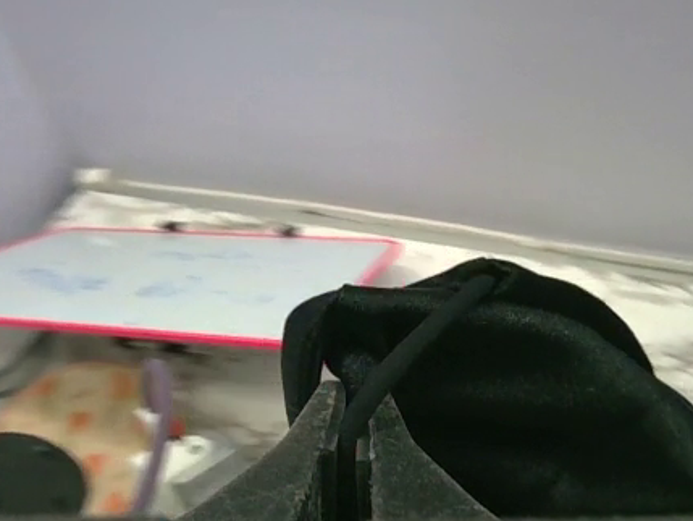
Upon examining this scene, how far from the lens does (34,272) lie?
0.668 metres

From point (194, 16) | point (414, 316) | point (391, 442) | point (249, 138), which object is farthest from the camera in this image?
point (249, 138)

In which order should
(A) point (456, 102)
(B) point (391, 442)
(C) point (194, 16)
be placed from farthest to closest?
1. (C) point (194, 16)
2. (A) point (456, 102)
3. (B) point (391, 442)

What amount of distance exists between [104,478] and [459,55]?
1.625ft

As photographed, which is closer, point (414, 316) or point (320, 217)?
point (414, 316)

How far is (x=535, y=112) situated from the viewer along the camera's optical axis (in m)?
0.677

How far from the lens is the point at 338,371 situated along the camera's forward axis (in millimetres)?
160

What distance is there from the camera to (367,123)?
0.760m

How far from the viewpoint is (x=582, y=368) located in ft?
0.516

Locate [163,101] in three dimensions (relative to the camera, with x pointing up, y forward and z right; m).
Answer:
(0.185, 0.847, -0.213)

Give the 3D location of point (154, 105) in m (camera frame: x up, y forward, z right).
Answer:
(0.182, 0.859, -0.227)

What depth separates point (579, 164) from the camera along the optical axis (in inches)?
27.37

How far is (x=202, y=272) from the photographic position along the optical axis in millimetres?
642

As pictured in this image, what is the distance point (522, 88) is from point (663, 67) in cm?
12.5

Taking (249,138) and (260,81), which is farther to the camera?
(249,138)

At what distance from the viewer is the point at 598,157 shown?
68.4 cm

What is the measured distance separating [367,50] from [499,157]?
0.562 feet

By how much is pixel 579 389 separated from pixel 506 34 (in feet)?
1.766

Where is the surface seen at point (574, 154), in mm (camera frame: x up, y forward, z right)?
(104, 690, 226)

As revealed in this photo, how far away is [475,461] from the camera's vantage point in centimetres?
15.9

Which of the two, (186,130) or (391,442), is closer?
(391,442)

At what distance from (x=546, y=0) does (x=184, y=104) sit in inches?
16.96

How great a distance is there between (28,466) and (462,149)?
55.0cm
